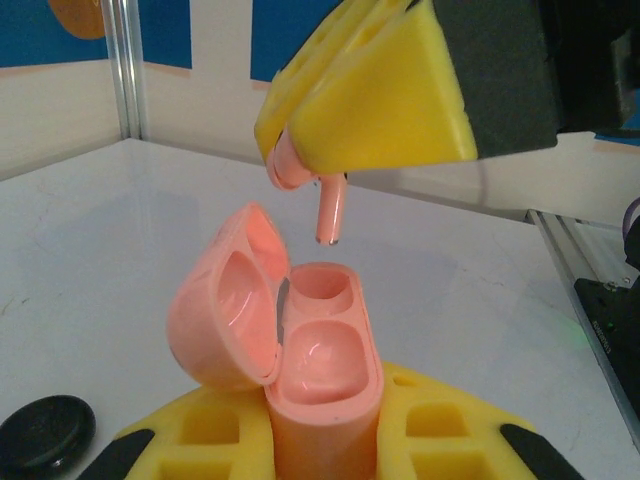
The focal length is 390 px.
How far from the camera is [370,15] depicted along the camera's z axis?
0.100 metres

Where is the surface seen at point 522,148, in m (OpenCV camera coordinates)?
(0.049, -0.022, 0.095)

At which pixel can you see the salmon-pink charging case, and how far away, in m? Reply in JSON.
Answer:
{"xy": [322, 385], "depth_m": 0.070}

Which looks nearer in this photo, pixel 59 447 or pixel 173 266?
pixel 59 447

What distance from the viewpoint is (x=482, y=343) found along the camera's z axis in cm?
34.5

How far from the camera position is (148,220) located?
46.8 cm

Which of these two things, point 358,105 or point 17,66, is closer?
point 358,105

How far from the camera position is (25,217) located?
0.442m

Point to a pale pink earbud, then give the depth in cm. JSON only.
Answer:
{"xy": [328, 208], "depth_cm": 10.1}

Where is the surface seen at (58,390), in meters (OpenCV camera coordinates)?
(-0.174, 0.100, 0.258)

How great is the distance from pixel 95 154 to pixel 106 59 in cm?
18.2

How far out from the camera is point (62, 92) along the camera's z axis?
0.611m

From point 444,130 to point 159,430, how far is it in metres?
0.079

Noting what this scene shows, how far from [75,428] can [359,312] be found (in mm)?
220

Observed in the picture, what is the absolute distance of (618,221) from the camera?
614 mm

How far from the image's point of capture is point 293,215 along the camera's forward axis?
522mm

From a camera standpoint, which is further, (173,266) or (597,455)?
(173,266)

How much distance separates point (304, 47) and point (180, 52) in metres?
0.664

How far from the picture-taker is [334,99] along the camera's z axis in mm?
84
